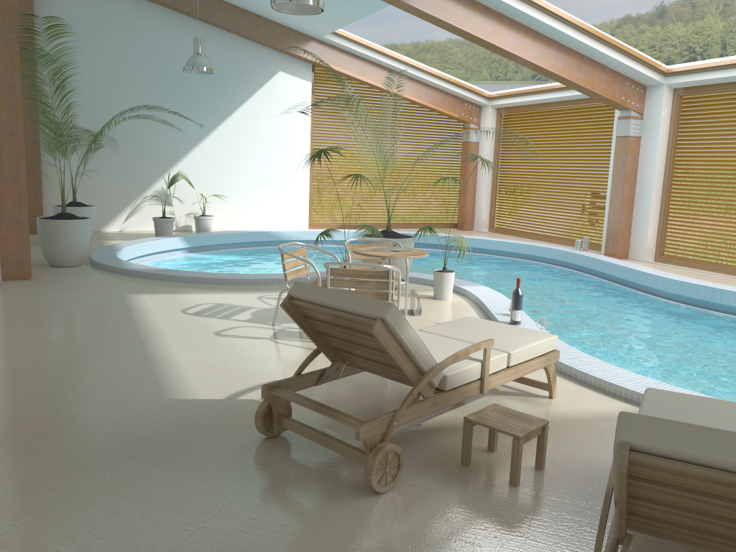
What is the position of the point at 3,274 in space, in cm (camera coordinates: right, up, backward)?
(-427, 2, -746)

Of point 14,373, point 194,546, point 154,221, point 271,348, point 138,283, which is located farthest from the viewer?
point 154,221

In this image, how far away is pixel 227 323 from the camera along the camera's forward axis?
588 centimetres

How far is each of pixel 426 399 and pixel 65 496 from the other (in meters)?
1.70

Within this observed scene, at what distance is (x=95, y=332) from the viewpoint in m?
5.42

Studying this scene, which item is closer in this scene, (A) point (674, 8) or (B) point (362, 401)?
(B) point (362, 401)

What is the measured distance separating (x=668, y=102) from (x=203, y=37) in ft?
29.3

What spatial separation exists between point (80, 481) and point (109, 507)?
312mm

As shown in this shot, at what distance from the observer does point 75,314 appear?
601cm

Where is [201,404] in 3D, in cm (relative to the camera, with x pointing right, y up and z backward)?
(-102, -79, -391)

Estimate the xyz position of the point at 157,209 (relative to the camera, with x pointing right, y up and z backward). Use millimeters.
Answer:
(-4330, 1369, -13128)

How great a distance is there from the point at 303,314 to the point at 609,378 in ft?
7.73

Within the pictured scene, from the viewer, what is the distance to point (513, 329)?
424 centimetres

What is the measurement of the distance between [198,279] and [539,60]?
638cm

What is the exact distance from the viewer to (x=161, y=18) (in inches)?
494

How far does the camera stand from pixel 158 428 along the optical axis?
354cm

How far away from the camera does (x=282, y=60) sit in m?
13.7

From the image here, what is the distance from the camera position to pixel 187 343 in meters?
5.19

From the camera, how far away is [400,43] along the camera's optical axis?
20.9 metres

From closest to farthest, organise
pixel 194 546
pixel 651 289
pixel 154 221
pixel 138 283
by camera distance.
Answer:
pixel 194 546, pixel 138 283, pixel 651 289, pixel 154 221

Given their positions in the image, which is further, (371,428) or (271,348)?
(271,348)

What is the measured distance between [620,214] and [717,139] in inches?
75.8

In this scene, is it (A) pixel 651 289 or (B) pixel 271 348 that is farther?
(A) pixel 651 289
